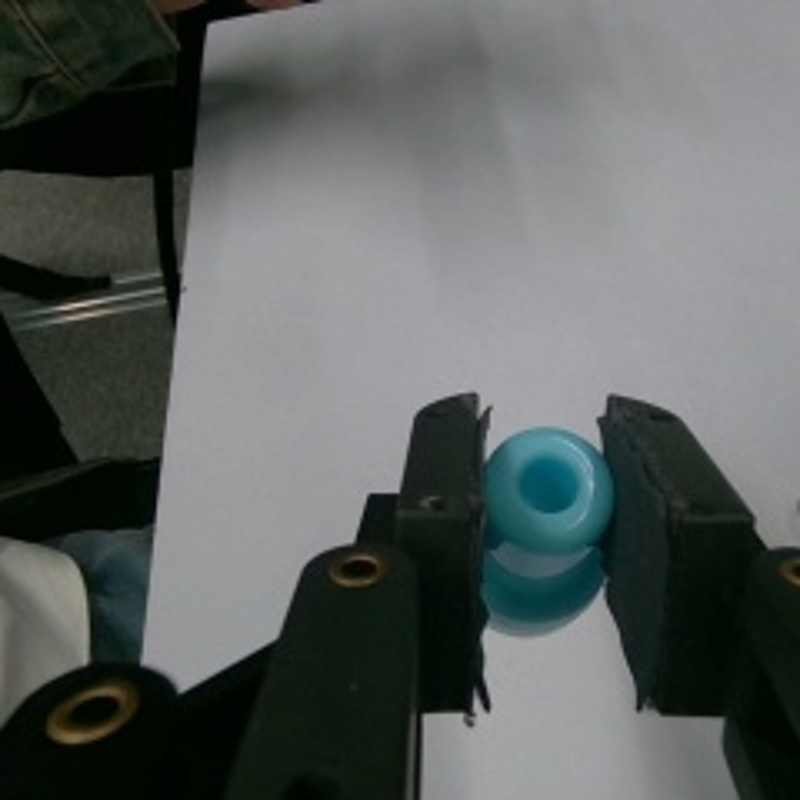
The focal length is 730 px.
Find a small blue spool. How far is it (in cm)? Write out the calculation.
Position in the image: (545, 471)
Edges: (548, 428), (548, 555)
Size in the image = 555 − 428 = 127 px
Actual size ≈ 1.8 cm
Distance from the camera = focal length × actual size ÷ size in the image = 730 × 1.8 ÷ 127 = 10.3 cm
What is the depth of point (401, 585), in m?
0.069
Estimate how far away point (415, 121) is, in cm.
33.3
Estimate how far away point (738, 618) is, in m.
0.076
